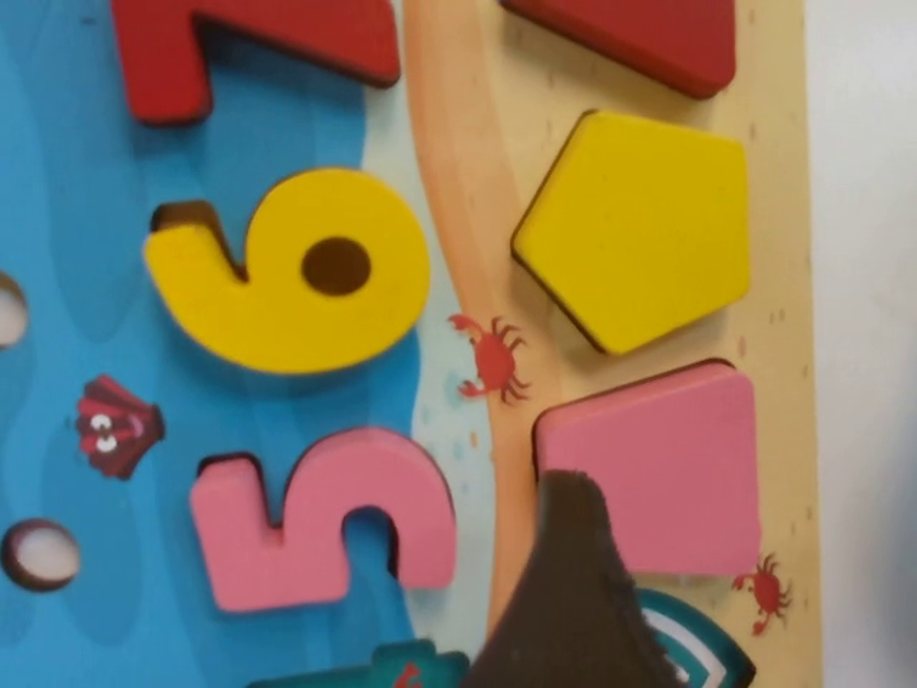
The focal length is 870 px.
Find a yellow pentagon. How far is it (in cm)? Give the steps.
Location: (636, 228)
Edges: (588, 335), (703, 132)
Size in pixels = sqrt((703 - 588)**2 + (335 - 132)**2) = 233 px
Physical size ~ 3.4 cm
Distance from the camera = focal length * physical size / size in pixels = 870 * 3.4 / 233 = 12.7 cm
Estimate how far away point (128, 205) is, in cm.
12.8
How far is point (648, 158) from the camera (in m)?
0.126
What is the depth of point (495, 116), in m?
0.130
